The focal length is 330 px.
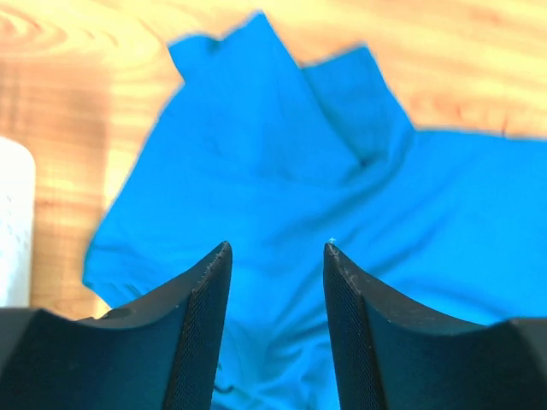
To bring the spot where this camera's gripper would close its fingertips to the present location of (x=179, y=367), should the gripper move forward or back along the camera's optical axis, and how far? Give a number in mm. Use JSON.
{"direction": "back", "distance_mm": 76}

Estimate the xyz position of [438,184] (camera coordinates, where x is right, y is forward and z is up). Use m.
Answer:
(0.127, 0.264, 0.018)

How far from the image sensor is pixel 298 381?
0.291 metres

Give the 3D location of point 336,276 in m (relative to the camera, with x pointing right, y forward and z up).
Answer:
(0.020, 0.114, -0.024)

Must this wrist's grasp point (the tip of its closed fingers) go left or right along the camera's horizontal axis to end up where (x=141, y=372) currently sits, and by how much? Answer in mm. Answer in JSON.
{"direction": "left", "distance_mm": 22}

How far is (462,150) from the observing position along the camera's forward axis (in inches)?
10.21

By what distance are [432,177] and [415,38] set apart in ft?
0.342

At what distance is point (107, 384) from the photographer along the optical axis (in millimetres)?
49

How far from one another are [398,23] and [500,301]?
0.246m

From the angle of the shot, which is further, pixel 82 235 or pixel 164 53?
pixel 82 235

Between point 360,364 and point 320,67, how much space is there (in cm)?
21.4

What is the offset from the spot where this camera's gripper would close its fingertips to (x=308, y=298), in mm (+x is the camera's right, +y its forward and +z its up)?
(26, 129, -56)

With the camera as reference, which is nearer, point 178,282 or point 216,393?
point 178,282

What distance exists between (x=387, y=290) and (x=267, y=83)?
0.189m

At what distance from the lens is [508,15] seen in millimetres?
242

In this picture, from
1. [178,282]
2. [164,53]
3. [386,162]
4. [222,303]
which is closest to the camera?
[178,282]

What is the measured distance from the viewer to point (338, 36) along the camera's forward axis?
0.785 feet

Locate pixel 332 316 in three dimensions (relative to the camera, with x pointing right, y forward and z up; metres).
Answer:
(0.019, 0.123, -0.040)

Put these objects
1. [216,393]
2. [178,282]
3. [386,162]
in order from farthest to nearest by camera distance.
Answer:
1. [216,393]
2. [386,162]
3. [178,282]

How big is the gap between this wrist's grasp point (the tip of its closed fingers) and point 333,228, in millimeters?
126

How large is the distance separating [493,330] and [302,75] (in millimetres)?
232

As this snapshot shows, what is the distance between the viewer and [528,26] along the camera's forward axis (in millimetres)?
244

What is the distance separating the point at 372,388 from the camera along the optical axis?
72 millimetres

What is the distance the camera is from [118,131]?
245 mm

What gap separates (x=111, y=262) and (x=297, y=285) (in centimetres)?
15.1

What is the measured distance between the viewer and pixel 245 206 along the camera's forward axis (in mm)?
260
